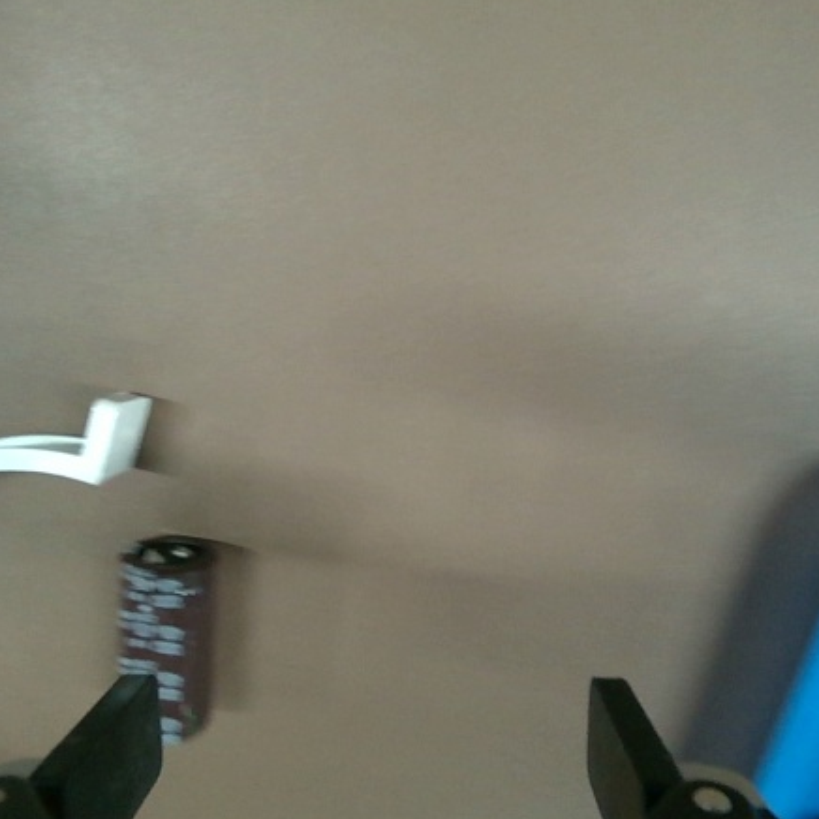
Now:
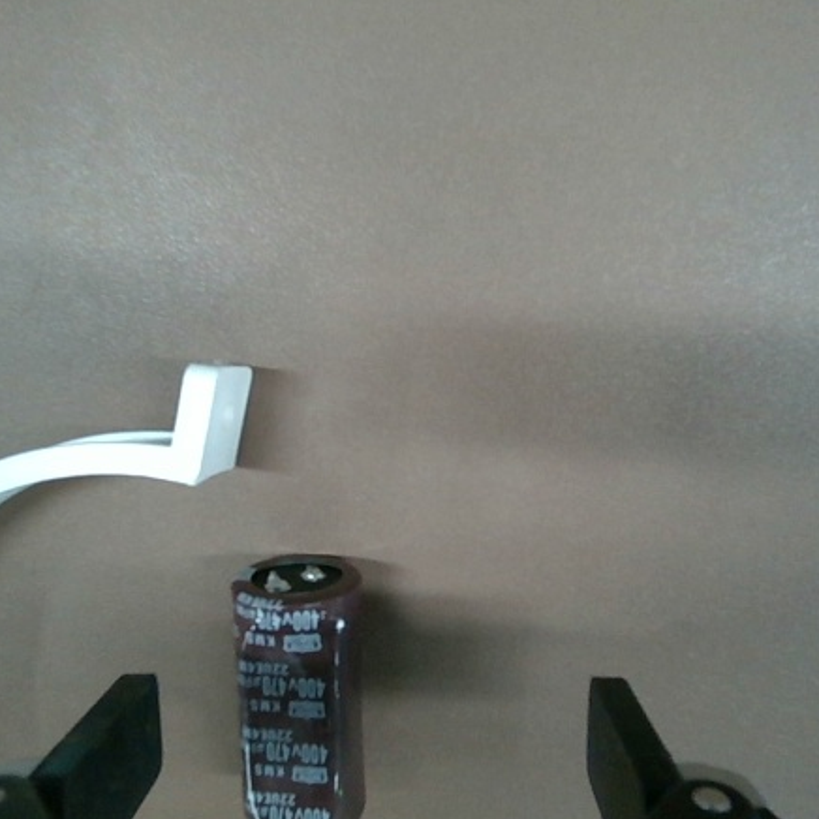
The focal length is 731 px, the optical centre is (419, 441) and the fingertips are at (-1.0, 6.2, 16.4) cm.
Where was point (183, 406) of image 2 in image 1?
[90, 428]
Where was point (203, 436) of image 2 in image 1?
[106, 450]
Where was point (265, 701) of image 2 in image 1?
[137, 640]
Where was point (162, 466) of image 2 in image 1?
[71, 469]
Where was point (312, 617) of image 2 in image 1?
[178, 584]
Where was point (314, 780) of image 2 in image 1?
[172, 698]
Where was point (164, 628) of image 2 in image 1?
[67, 580]
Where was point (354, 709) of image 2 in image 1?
[207, 650]
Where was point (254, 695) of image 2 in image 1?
[128, 635]
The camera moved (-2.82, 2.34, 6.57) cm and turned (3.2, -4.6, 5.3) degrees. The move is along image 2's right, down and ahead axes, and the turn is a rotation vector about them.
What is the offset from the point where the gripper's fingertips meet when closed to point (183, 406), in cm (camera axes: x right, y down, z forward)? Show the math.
Same point in image 1: (90, 428)
Lens distortion: small
With the camera's turn undone = (90, 428) rotated by (-3.2, 4.6, -5.3) degrees = (160, 495)
Disparity in y = 495 - 406 = 89 px
Pixels from centre = 495 - 441 = 54 px
Depth = (focal length * move down - pixels from centre * move ahead) / disparity = (731 * 2.34 - 54 * 6.57) / 89 = (1710.54 - 354.78) / 89 = 1355.76 / 89 = 15.2 cm
Right of the camera = (x - centre x) * depth / focal length = (183 - 419) * 15.2 / 731 = -4.9 cm
Down from the camera = (y - centre y) * depth / focal length = (406 - 441) * 15.2 / 731 = -0.7 cm
Offset = (right, down, depth) - fingertips = (-4.9, -0.7, 15.2) - (-1.0, 6.2, 16.4) = (-3.9, -6.9, -1.2) cm
If I closed now, would that point be between the fingertips? no
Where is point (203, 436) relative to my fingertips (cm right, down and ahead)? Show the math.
Same point in image 1: (106, 450)
Lens distortion: small
With the camera's turn undone = (106, 450) rotated by (-3.2, 4.6, -5.3) degrees = (176, 515)
Disparity in y = 515 - 436 = 79 px
Pixels from centre = 515 - 441 = 74 px
Depth = (focal length * move down - pixels from centre * move ahead) / disparity = (731 * 2.34 - 74 * 6.57) / 79 = (1710.54 - 486.18) / 79 = 1224.36 / 79 = 15.5 cm
Right of the camera = (x - centre x) * depth / focal length = (203 - 419) * 15.5 / 731 = -4.6 cm
Down from the camera = (y - centre y) * depth / focal length = (436 - 441) * 15.5 / 731 = -0.1 cm
Offset = (right, down, depth) - fingertips = (-4.6, -0.1, 15.5) - (-1.0, 6.2, 16.4) = (-3.6, -6.3, -0.9) cm
If I closed now, would that point be between the fingertips? no
